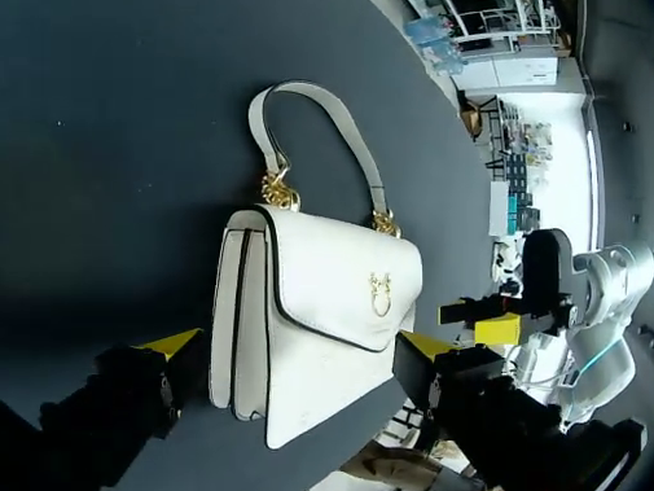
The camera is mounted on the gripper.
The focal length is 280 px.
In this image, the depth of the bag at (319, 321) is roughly 147 mm.
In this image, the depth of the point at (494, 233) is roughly 1360 mm.
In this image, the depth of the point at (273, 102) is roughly 183 mm.
